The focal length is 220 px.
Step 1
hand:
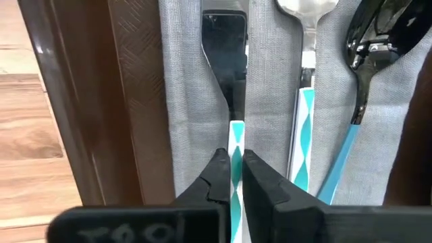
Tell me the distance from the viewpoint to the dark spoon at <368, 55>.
~9.6 cm
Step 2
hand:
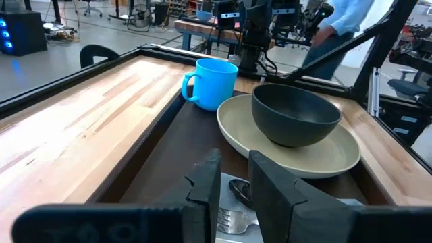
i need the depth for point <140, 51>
~74.2 cm
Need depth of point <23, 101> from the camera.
~36.7 cm
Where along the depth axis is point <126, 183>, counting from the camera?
~26.0 cm
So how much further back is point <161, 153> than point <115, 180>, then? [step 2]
~6.7 cm
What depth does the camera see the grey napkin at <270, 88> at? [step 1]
~10.1 cm
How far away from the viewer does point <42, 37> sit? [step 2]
~300.2 cm
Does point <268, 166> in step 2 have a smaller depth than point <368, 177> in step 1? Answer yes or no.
yes
